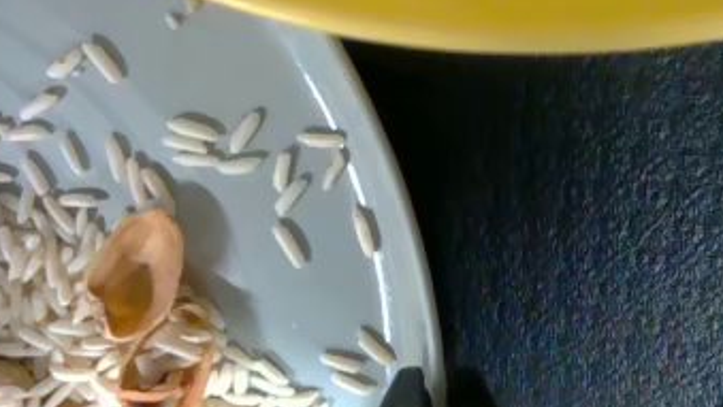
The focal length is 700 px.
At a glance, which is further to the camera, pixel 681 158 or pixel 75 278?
pixel 75 278

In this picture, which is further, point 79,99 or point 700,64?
point 79,99

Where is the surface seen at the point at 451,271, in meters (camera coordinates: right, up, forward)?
(0.013, -0.010, 0.099)

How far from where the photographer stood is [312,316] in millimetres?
102

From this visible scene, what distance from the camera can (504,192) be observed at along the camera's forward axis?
0.09m

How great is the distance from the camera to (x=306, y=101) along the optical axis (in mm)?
93

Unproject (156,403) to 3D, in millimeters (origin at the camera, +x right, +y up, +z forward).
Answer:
(-29, -29, 106)

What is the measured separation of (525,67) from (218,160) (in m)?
0.04

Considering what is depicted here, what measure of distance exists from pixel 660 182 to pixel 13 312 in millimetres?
93

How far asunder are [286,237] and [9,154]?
0.04 meters

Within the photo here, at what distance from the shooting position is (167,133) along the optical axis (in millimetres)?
99

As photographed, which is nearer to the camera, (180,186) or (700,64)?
(700,64)

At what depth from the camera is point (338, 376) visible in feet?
0.34

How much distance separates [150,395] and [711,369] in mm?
79

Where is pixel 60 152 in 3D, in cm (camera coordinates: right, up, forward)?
(-4.2, 0.7, 10.3)

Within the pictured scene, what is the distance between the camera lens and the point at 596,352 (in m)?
0.10

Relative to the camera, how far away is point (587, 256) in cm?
9.3

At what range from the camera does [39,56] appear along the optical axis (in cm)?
10.1

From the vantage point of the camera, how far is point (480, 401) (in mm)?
80

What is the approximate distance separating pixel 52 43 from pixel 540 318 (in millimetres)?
78

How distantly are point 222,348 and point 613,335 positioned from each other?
5.6cm
